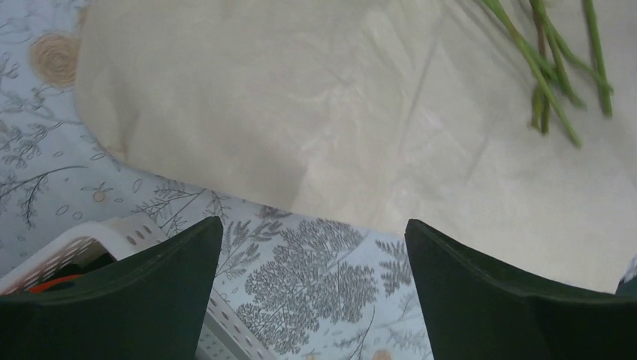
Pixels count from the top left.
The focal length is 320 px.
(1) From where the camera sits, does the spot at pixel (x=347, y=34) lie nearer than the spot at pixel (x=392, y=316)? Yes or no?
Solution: Yes.
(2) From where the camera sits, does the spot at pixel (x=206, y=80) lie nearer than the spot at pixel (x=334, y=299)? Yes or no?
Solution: Yes.
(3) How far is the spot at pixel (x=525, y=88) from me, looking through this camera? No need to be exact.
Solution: 0.29 meters.
